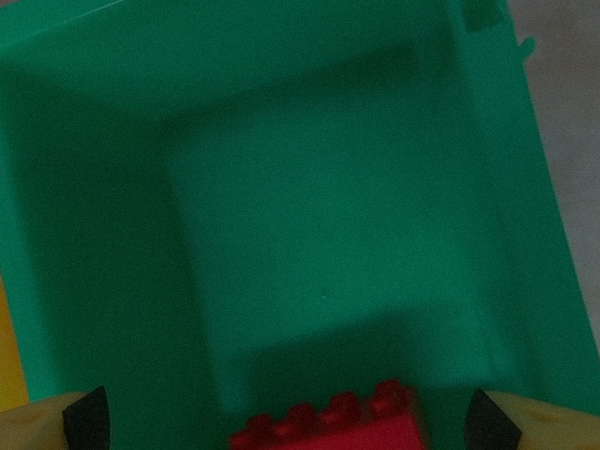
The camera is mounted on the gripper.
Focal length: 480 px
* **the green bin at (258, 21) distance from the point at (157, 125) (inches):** 3
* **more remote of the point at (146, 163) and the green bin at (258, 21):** point at (146, 163)
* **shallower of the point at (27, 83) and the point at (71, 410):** point at (71, 410)
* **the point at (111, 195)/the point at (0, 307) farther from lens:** point at (111, 195)
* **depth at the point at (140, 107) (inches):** 6
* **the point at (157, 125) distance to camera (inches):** 7
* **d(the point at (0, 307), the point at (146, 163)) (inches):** 3
